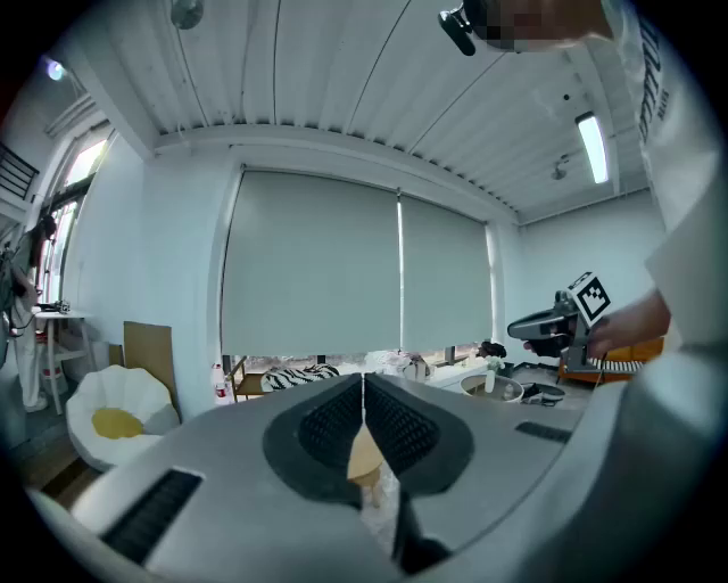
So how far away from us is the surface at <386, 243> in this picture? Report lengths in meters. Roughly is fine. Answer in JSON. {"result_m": 1.78}
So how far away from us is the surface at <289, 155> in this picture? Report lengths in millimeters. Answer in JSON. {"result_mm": 1341}
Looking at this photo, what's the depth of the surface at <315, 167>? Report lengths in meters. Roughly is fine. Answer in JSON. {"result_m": 1.50}
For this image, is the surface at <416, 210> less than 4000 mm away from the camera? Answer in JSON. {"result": true}
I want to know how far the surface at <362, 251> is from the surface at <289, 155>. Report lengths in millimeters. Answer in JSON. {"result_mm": 1217}
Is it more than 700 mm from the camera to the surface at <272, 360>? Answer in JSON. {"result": true}
